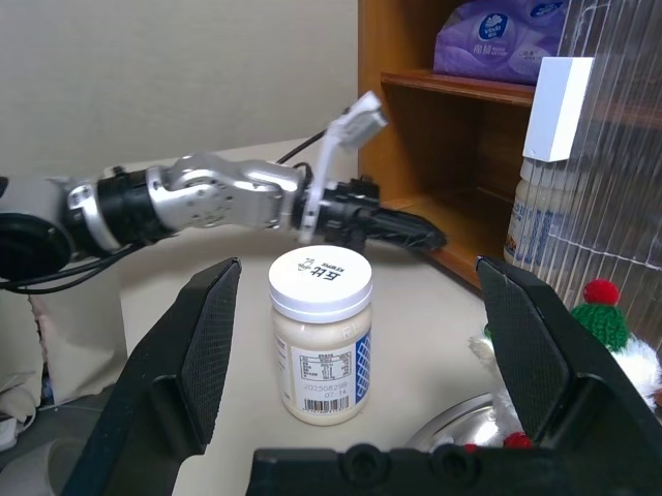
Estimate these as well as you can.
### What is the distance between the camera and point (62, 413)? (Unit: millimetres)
~948 millimetres.

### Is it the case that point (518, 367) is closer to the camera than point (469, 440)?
Yes.

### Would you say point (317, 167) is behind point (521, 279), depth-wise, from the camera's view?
Yes.

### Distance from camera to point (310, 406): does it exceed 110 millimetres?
Yes.

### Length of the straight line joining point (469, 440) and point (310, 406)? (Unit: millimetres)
~82 millimetres.

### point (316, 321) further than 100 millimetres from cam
Yes.

